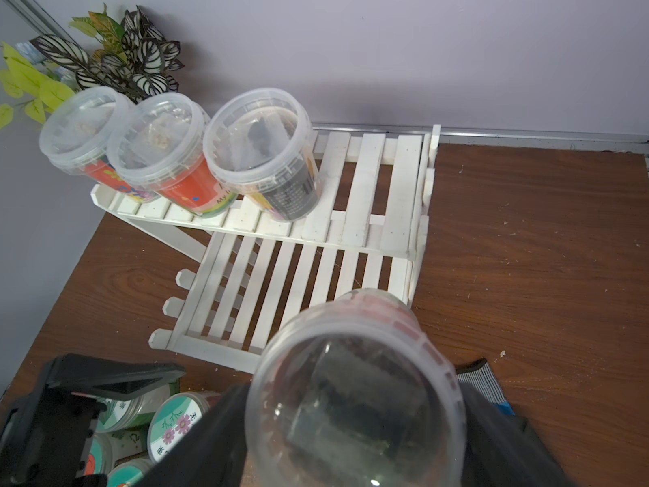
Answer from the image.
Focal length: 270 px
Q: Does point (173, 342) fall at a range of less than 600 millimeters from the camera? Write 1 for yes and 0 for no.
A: 1
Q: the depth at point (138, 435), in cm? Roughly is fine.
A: 46
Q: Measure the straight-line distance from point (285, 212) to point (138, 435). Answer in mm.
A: 479
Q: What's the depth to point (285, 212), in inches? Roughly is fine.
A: 8
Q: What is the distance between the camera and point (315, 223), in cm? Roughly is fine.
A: 22
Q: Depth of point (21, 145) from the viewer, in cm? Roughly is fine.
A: 59
